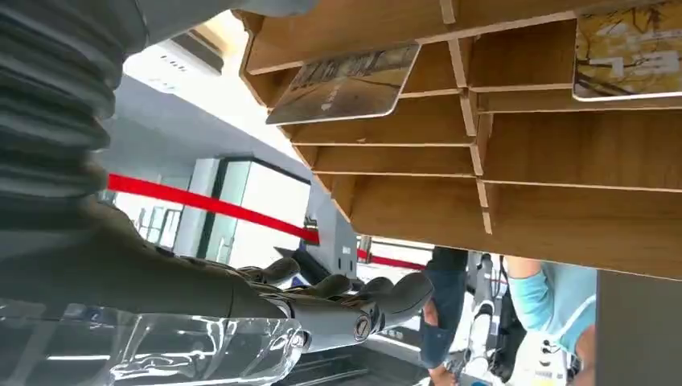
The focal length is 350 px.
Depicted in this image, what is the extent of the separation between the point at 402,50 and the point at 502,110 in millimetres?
52

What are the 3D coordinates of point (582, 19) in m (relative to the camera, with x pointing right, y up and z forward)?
(0.067, 0.049, 0.096)

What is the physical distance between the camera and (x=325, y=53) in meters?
0.14

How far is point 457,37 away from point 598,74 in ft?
0.16

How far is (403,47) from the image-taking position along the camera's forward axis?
0.416ft

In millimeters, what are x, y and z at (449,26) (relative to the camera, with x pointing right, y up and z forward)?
(37, 58, 118)

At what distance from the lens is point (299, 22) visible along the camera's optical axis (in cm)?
16.1

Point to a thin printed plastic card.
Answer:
(347,80)

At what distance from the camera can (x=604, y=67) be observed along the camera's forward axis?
0.09 m

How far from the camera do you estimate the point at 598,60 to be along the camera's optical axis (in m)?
0.09

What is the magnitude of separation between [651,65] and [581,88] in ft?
0.05

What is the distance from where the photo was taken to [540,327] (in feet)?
2.60

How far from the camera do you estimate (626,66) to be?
3.30 inches

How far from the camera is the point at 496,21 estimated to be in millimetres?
110
